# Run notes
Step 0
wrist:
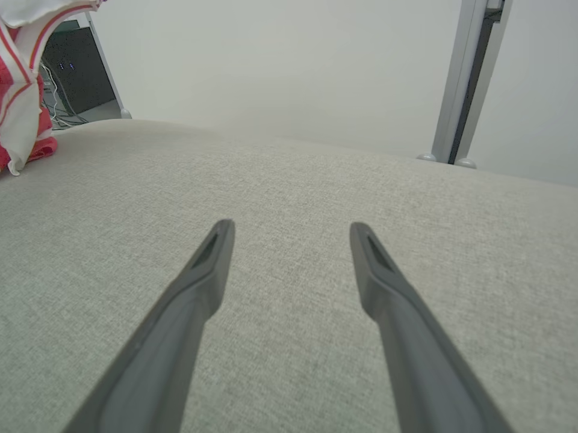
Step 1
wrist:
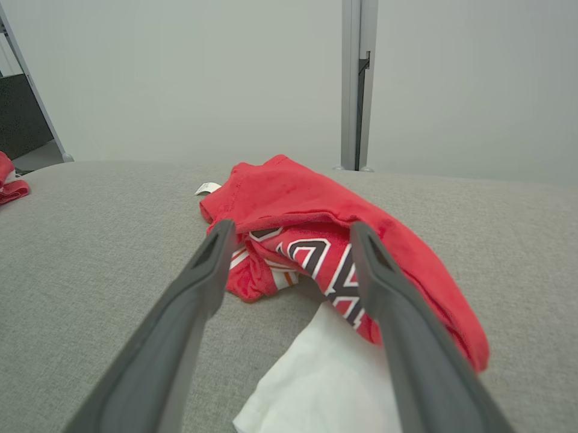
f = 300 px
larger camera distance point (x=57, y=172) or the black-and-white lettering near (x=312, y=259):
point (x=57, y=172)
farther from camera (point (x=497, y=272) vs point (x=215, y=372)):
point (x=497, y=272)
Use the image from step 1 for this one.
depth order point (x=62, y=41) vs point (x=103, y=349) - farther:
point (x=62, y=41)
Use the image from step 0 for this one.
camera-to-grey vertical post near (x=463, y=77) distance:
47.8 cm
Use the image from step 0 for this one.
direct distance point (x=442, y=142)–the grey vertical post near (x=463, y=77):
11.5 cm
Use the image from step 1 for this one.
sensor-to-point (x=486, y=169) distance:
64.2 cm
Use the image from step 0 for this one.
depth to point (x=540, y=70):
42.3 cm
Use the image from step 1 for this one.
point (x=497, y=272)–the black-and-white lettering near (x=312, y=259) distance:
17.9 cm
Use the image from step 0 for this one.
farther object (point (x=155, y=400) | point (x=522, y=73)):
point (x=522, y=73)
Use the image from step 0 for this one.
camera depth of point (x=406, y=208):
22.8 cm
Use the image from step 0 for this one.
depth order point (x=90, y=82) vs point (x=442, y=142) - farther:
point (x=90, y=82)
